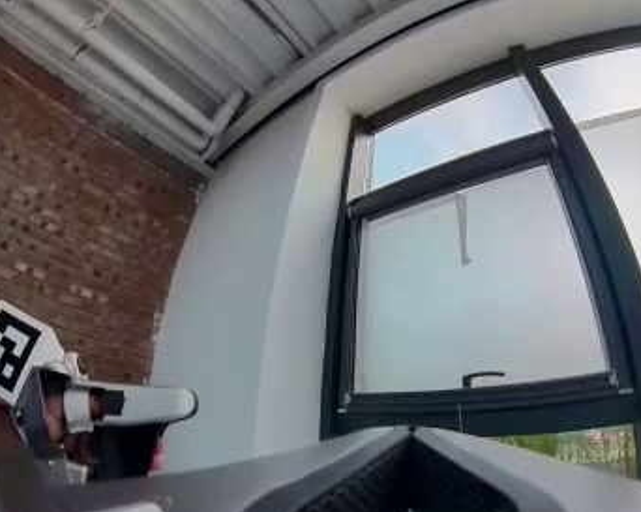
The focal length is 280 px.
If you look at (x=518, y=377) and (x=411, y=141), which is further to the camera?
(x=411, y=141)

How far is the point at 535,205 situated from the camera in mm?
728

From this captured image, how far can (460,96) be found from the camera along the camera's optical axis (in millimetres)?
1238

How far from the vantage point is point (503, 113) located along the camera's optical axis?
3.320ft

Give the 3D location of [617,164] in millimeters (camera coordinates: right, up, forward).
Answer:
(884, 330, 555)

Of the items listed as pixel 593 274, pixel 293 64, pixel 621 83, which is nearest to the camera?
pixel 593 274

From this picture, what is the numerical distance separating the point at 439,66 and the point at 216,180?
4.973 feet

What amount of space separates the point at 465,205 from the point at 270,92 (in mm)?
1332

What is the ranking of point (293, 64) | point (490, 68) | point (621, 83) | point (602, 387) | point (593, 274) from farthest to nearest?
point (293, 64) > point (490, 68) > point (621, 83) > point (593, 274) > point (602, 387)

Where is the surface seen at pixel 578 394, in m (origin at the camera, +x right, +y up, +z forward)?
(0.542, -0.303, 0.399)

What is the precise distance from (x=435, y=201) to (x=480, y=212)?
0.653 ft

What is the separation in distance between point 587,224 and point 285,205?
95.5 centimetres

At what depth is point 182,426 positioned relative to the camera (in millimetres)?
996

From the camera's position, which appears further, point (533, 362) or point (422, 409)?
point (422, 409)

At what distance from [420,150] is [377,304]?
0.756 meters

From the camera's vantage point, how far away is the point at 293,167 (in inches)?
45.34

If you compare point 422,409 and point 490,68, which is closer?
point 422,409

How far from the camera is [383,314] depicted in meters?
0.965

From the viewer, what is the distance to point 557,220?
0.657m

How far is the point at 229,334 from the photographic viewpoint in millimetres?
953

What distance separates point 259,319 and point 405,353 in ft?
1.514

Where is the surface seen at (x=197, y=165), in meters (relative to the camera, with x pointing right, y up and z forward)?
(-0.876, 0.627, 2.029)

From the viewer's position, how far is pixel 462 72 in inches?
46.54
